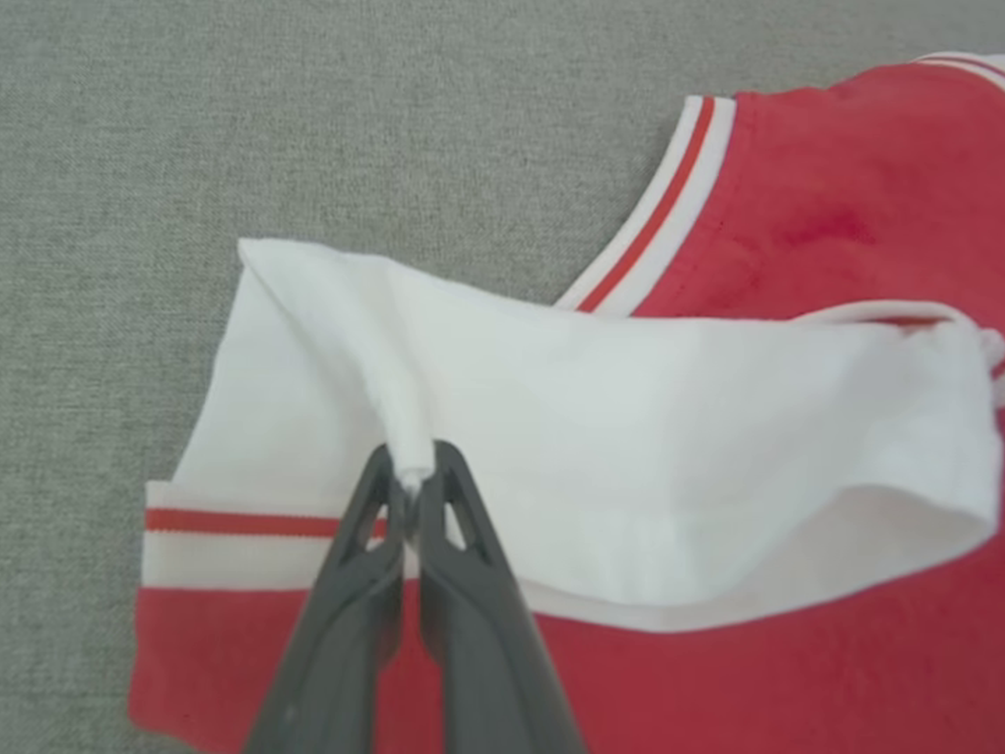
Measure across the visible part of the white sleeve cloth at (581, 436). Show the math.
Physical size ≈ 5.2 cm
Edges: (561, 614), (595, 317)
Apparent size = √((595 - 561)² + (614 - 317)²) = 299 px
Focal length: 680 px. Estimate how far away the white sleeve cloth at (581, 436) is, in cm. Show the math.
Distance = focal length · physical size / apparent size = 680 · 5.2 / 299 = 11.8 cm
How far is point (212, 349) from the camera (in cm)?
14.1
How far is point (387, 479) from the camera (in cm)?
9.2
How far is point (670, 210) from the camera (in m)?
0.160
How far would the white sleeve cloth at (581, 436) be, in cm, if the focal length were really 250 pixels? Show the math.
Distance = focal length · physical size / apparent size = 250 · 5.2 / 299 = 4.3 cm
